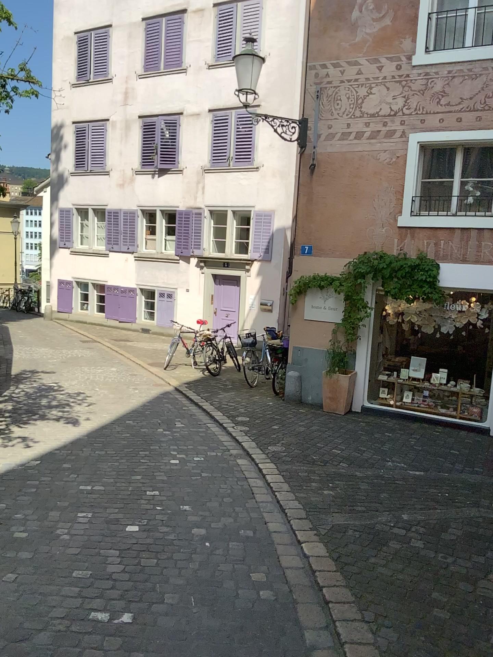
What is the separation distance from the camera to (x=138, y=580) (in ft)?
9.69

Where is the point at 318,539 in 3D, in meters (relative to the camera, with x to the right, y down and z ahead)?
(0.48, 1.43, 3.67)

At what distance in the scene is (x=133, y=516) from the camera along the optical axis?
152 inches

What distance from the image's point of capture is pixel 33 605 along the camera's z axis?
2619 millimetres

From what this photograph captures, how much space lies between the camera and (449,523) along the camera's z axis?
3.98 meters

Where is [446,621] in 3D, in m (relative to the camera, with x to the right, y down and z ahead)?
(1.01, 1.49, 2.76)

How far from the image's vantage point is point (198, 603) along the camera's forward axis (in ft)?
9.12

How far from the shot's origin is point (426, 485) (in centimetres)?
484

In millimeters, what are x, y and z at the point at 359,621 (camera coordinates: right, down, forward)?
(553, 1455, 2693)

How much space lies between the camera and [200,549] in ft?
11.2

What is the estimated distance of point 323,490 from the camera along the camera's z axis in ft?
15.3

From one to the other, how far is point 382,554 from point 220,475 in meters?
1.87

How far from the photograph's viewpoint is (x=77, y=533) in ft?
11.4

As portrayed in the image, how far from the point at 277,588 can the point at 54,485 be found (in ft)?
7.16
